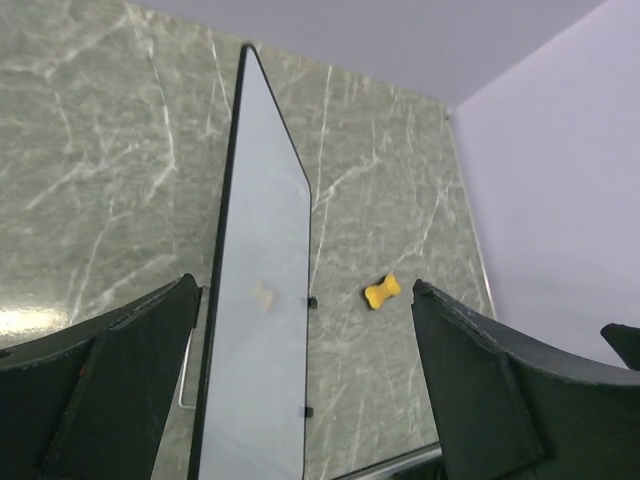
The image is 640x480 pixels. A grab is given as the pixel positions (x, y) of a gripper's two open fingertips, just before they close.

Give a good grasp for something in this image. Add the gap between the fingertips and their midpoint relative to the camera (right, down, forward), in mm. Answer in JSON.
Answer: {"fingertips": [[371, 280], [384, 304]], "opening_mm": 46, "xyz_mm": [100, 84, 657]}

